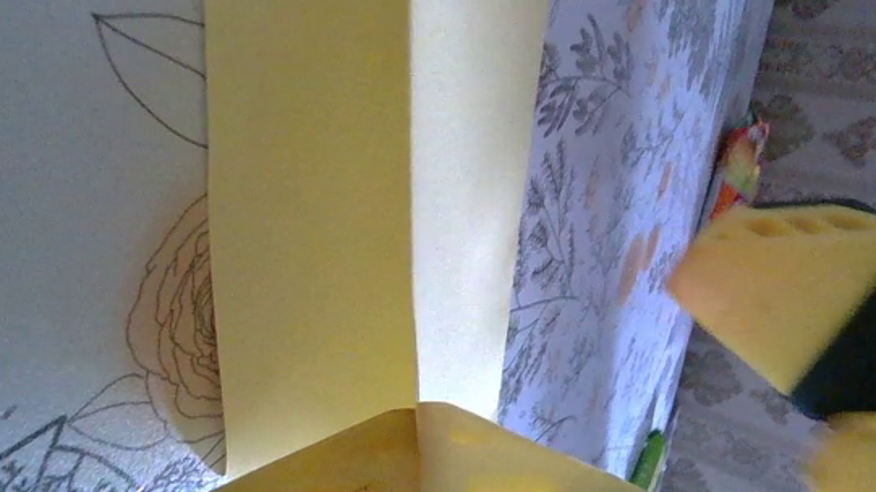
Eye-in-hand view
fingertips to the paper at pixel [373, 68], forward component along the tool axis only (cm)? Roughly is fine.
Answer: 2 cm
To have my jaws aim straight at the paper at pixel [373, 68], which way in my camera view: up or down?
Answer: Up
